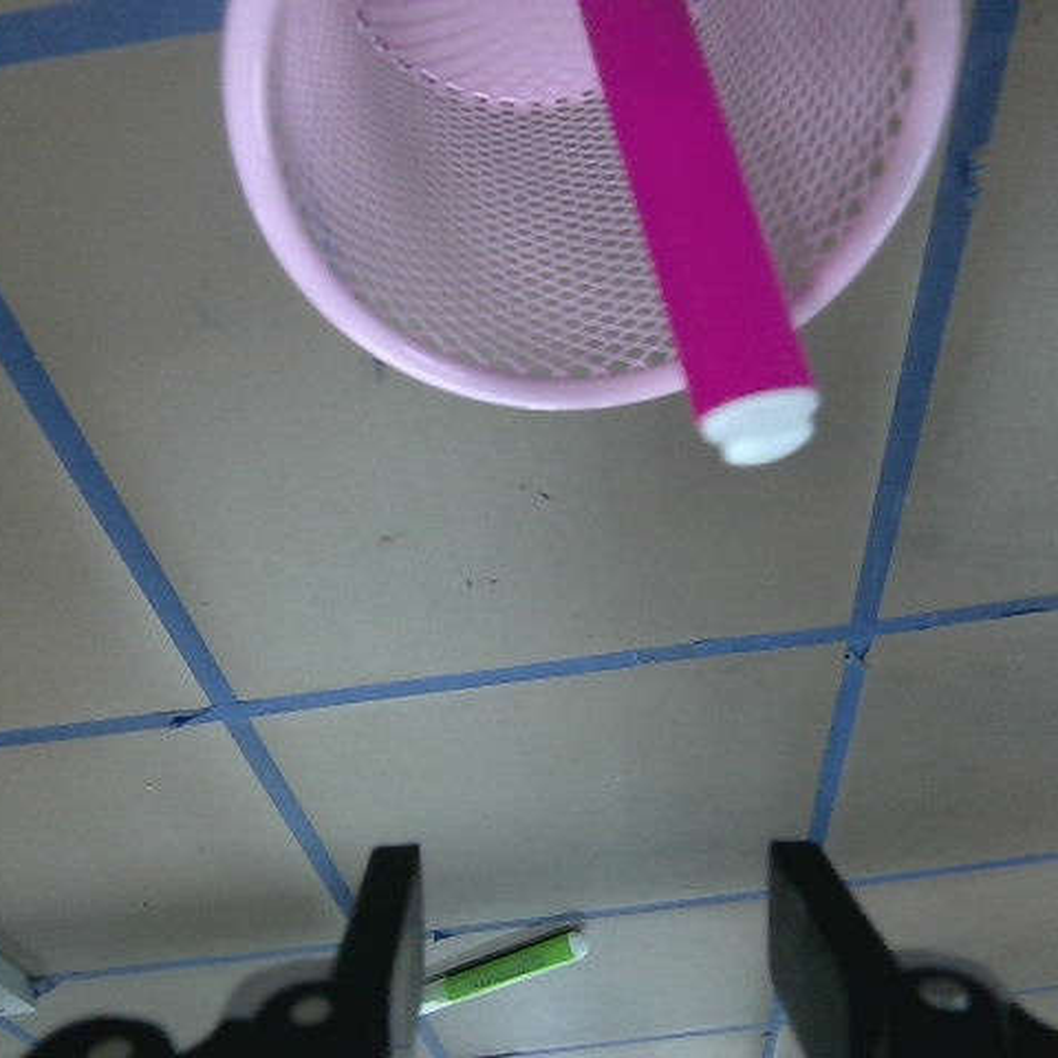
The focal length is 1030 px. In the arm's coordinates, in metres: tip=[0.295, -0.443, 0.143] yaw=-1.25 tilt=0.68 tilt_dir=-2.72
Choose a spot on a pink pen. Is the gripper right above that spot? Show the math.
Pink pen: at (737, 340)
Spot straight below the gripper: (510, 333)
Gap right in the image ≈ 0.016 m
Gap up in the image ≈ 0.089 m
Image right, in the arm's axes = (cos(yaw), sin(yaw)) = (cos(-1.25), sin(-1.25)) = (0.315, -0.949)
Image up, in the arm's axes = (-sin(yaw), cos(yaw)) = (0.949, 0.315)
Move = gap right × image right + gap up × image up = 0.016 × (0.315, -0.949) + 0.089 × (0.949, 0.315) = (0.090, 0.013) m
Target = tip + move = (0.295, -0.443) + (0.090, 0.013) = (0.385, -0.430) m
Distance to move = √(0.090² + 0.013²) = 0.091 m
Lined up (within 0.02 m)? 0.091 ≥ 0.02, so no
